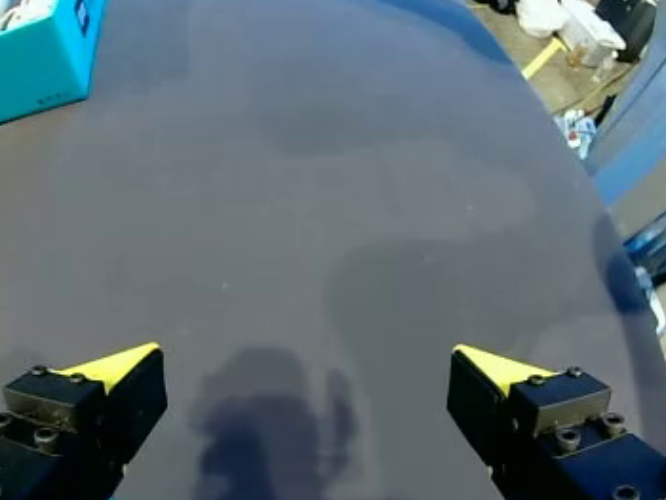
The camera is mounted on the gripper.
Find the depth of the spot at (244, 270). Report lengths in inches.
approximately 14.6in

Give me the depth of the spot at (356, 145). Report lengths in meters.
approximately 0.446m

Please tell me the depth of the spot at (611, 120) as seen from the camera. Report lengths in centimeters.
approximately 73.2cm

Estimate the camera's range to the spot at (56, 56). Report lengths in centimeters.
approximately 34.6cm

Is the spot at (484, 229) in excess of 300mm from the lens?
yep

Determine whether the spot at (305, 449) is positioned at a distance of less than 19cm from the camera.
nope

